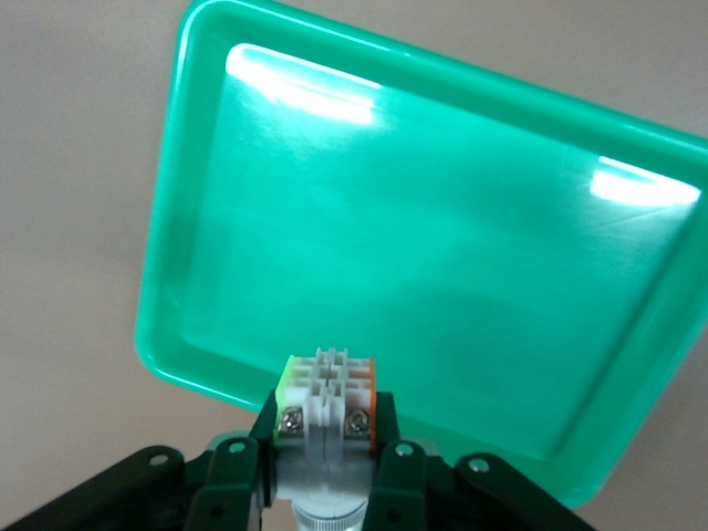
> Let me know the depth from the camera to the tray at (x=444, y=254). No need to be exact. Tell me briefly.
277 mm.
